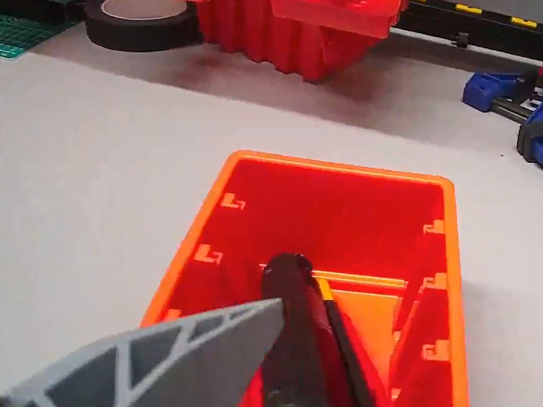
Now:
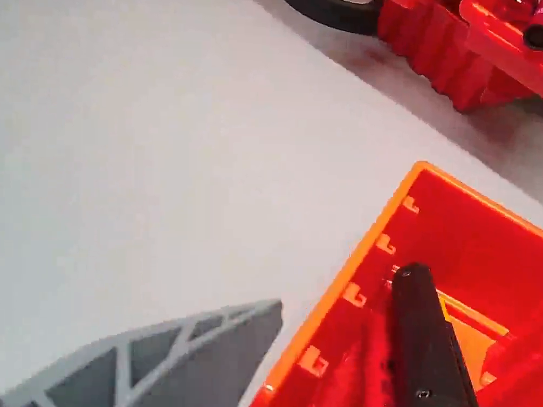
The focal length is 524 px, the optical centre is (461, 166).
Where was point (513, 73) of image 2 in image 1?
[334, 23]
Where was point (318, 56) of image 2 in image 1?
[138, 86]
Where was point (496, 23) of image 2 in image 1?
out of view
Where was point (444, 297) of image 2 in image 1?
[324, 275]
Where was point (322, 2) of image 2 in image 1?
[134, 30]
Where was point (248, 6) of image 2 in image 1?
[57, 65]
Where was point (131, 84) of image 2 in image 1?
out of view
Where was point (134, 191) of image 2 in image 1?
out of view
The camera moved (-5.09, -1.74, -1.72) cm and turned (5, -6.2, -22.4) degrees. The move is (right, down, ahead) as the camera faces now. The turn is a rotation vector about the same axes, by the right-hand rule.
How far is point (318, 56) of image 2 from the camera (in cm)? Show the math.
Match in image 1: (138, 86)
Lens distortion: too large to triangulate
Depth by eye ≈ 44.9 cm
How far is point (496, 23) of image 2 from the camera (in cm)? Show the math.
Match in image 1: out of view, so can't triangulate
Depth by eye ≈ 36.1 cm
